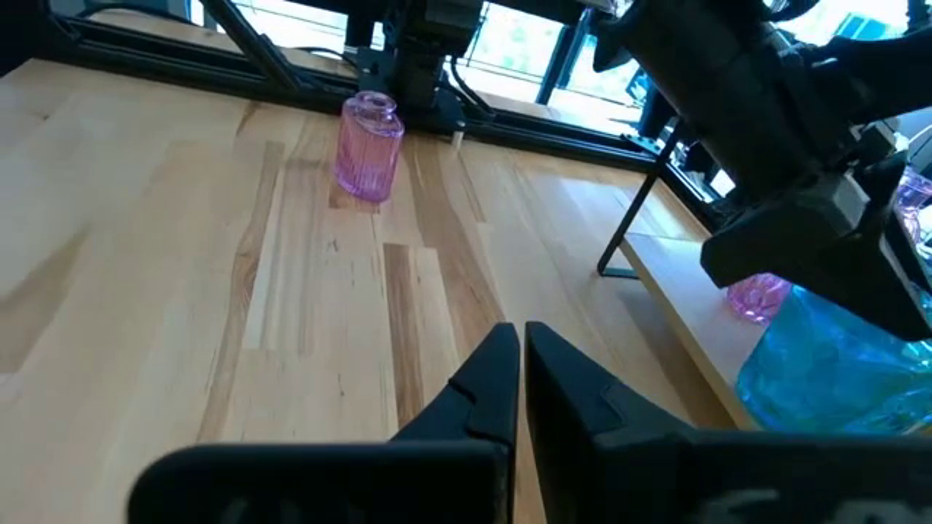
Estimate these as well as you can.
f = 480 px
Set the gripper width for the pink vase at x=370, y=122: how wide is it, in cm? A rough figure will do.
That'd be about 5 cm.
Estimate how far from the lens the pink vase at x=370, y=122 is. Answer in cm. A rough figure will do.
I'd estimate 40 cm.
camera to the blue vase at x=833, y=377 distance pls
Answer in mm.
The camera is 255 mm from the blue vase at x=833, y=377.
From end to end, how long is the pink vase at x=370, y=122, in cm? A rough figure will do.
Looks like 9 cm.
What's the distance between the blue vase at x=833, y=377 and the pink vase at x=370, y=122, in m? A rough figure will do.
They're about 0.36 m apart.
